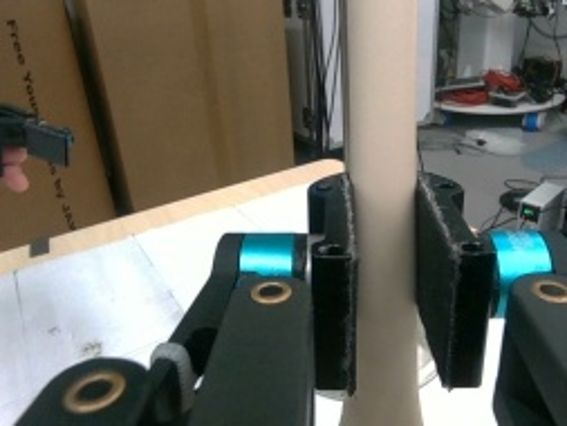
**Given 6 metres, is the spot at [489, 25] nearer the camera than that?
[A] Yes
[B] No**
A

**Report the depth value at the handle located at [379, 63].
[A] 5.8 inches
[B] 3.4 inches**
B

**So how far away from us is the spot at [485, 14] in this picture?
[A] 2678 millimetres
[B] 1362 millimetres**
A

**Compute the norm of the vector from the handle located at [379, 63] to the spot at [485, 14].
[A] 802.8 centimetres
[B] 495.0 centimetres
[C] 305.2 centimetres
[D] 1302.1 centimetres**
C

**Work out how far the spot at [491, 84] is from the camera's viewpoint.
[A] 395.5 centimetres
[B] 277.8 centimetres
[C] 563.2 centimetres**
B

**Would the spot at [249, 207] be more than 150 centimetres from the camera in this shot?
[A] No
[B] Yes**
A

